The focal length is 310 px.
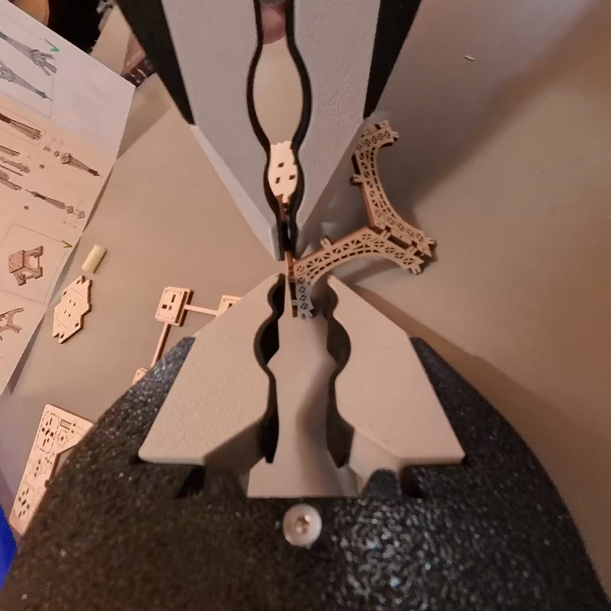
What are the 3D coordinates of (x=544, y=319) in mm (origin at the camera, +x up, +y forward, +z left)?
(-5, 109, -84)

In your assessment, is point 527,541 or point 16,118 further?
point 16,118

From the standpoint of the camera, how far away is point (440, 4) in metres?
0.171

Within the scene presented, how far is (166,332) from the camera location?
209mm

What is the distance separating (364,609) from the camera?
41mm

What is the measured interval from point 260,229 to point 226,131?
0.039 meters

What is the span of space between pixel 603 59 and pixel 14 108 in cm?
42.4

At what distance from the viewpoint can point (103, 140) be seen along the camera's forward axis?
0.315 m

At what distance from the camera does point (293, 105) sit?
8.28 inches

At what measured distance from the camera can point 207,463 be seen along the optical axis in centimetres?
6.2

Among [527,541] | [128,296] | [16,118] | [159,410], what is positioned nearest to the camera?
[527,541]

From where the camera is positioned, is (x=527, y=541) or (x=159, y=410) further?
(x=159, y=410)

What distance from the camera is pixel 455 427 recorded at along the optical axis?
6.9cm

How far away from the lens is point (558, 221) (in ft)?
0.378

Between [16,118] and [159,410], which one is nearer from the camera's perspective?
[159,410]

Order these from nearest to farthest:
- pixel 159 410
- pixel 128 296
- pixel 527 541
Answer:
pixel 527 541 → pixel 159 410 → pixel 128 296

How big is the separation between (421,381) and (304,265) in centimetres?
7.2

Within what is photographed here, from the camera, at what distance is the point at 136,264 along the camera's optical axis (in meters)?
0.255

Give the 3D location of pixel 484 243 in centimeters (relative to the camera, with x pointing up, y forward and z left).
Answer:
(2.5, 12.6, -7.2)

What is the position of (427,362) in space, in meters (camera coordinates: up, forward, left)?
(-0.016, 0.087, -0.034)

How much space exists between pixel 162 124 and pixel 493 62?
276mm

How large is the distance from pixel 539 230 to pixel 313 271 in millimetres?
87

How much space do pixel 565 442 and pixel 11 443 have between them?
0.399m
